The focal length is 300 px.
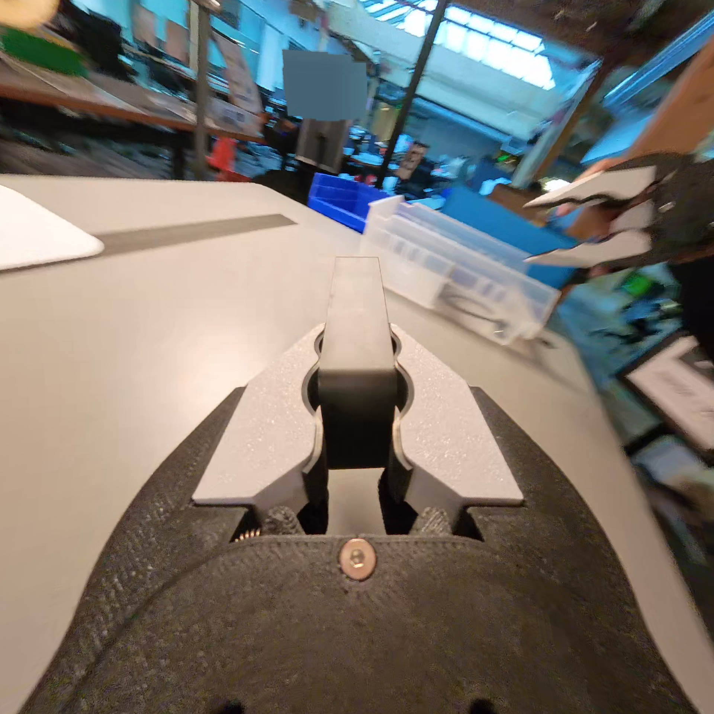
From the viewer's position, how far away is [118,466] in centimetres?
15.8

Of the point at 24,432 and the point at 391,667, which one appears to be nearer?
the point at 391,667

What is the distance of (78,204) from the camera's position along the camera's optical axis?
1.130 ft

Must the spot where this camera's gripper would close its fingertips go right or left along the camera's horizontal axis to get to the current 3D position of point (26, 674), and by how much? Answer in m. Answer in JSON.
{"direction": "left", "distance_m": 0.112}

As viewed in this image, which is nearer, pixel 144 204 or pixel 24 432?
pixel 24 432

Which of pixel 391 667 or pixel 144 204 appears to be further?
pixel 144 204

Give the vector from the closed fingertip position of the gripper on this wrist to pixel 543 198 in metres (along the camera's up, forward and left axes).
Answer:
(0.152, 0.163, -0.197)

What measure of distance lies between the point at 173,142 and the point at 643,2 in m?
5.808

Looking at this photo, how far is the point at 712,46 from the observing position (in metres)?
1.068

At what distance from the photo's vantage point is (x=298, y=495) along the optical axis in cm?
7.1

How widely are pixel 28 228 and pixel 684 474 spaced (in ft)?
9.833

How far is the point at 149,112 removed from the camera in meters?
1.452

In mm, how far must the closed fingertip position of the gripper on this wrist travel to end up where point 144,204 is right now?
425

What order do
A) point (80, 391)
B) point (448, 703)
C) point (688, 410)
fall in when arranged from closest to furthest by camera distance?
point (448, 703), point (80, 391), point (688, 410)

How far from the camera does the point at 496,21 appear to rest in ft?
14.313

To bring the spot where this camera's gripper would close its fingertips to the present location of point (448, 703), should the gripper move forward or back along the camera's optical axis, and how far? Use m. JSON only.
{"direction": "back", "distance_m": 0.115}

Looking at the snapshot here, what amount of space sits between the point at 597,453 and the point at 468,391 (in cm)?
34.3

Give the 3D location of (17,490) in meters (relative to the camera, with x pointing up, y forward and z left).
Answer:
(-0.061, 0.137, 0.155)

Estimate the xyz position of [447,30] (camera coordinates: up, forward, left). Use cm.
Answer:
(532.2, 488.0, -147.5)

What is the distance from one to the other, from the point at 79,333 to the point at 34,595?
0.534 ft

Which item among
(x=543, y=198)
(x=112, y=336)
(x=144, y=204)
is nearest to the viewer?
(x=112, y=336)

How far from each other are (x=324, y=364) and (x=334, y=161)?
77.84 inches

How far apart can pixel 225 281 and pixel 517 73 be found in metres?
7.020

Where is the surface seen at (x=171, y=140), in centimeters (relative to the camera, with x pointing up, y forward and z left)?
(119.5, 165.3, 102.5)

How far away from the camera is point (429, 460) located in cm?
7.1

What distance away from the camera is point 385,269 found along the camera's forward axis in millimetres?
459

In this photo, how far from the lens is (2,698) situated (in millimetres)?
96
